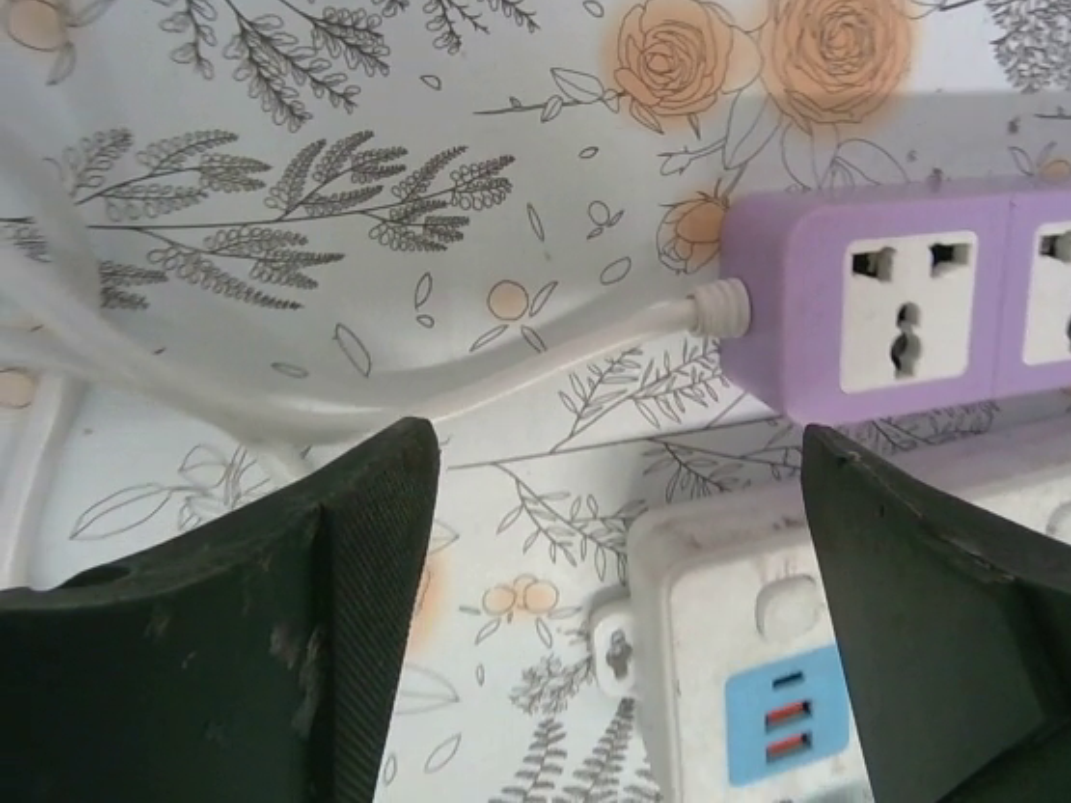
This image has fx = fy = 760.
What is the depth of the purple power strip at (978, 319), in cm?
17.6
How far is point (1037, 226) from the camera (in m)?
0.169
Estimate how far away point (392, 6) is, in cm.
14.9
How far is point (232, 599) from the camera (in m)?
0.070
